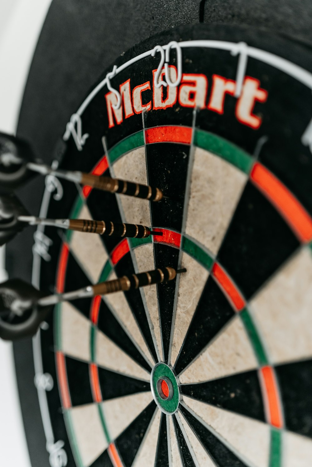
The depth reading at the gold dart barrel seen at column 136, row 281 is 36.9 centimetres.
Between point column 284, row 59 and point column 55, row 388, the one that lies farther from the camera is point column 55, row 388.
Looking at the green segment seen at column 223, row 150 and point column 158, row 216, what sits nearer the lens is the green segment seen at column 223, row 150.
